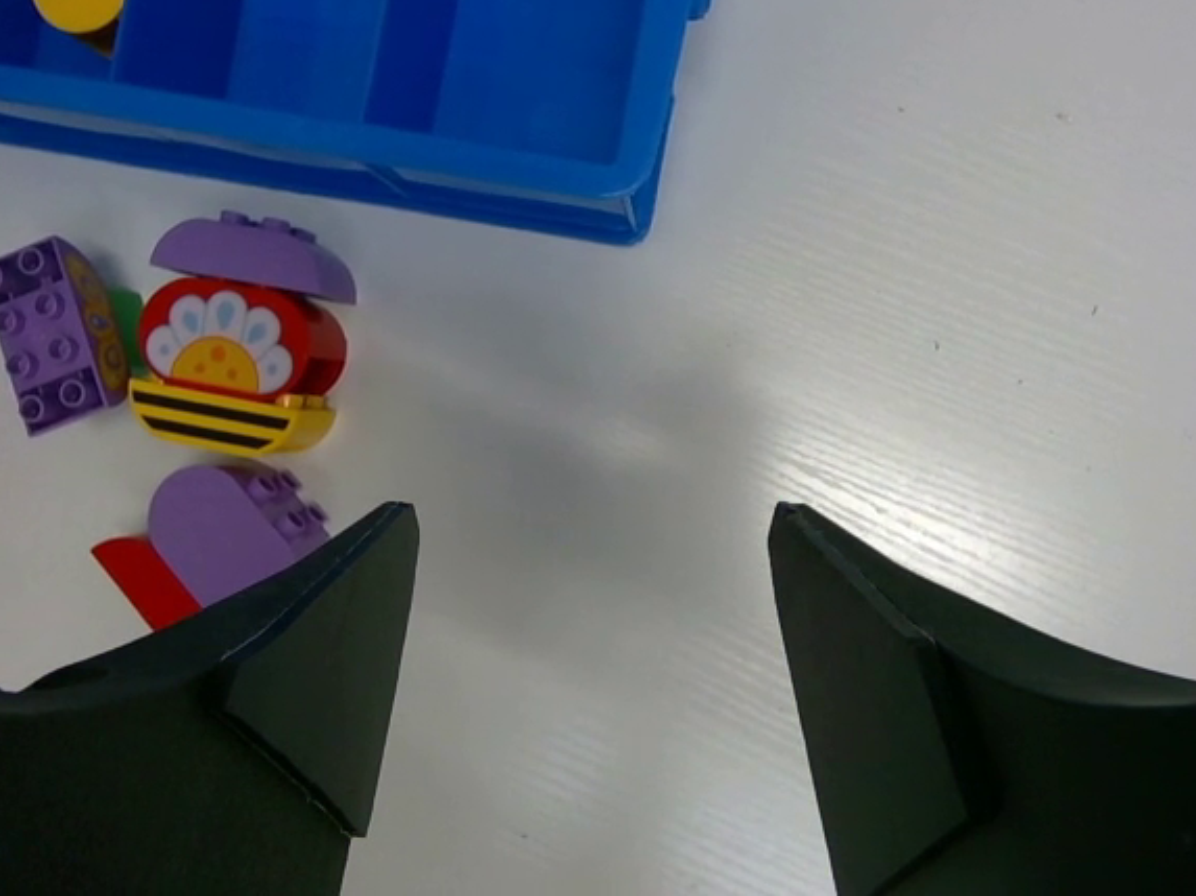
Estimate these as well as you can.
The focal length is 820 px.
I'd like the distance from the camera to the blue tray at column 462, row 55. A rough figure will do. Looks like 0.30 meters.
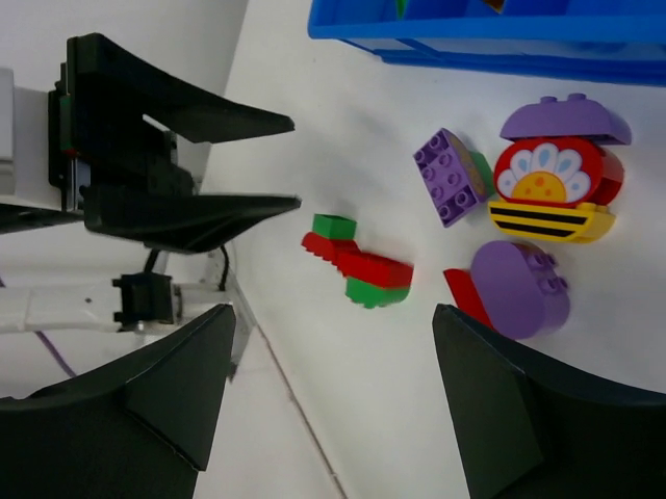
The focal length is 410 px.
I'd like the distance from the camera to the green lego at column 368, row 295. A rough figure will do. Looks like 0.35 meters.
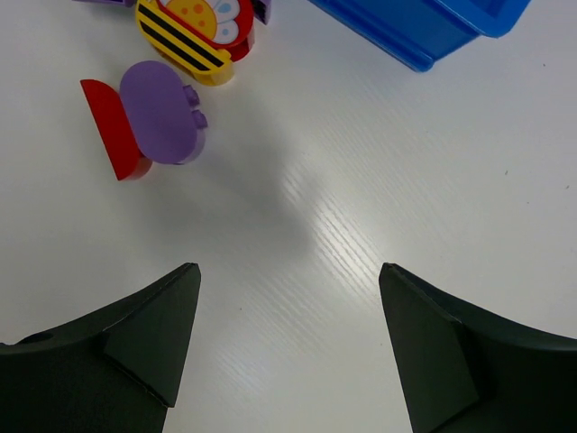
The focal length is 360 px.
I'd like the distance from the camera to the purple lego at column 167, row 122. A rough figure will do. Looks like 0.22 meters.
